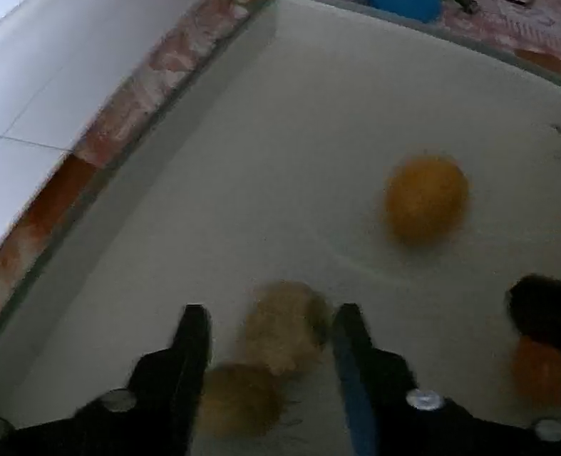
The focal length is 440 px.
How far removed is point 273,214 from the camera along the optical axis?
0.606ft

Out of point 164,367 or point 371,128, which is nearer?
point 164,367

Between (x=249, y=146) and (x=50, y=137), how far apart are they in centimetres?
96.3

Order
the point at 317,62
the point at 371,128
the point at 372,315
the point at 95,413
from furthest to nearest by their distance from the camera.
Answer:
the point at 317,62 → the point at 371,128 → the point at 372,315 → the point at 95,413

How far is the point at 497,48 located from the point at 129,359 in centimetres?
32.0

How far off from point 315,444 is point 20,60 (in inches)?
56.76

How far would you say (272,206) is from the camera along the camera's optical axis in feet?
0.614

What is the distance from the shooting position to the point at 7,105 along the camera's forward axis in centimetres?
103.0

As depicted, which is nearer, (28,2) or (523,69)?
(523,69)

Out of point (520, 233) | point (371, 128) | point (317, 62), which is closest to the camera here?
point (520, 233)

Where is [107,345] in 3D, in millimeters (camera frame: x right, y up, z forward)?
(-63, -44, 148)

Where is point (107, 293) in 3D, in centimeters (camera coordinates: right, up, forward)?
(-6.7, -2.6, 16.0)

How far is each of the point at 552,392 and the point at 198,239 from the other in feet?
0.489

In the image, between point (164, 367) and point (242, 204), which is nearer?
point (164, 367)

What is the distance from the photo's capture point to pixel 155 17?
50.94 inches

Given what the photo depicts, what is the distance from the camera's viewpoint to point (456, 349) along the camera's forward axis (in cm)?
15.3

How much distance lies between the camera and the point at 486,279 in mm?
170

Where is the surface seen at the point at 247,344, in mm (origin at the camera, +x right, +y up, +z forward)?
(-11, -40, 146)

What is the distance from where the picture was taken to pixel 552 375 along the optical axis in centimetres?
12.4

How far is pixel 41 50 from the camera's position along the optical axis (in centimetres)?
117.4

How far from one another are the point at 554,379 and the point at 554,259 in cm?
7.4

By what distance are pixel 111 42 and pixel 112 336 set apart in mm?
1304

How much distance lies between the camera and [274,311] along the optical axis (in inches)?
5.81
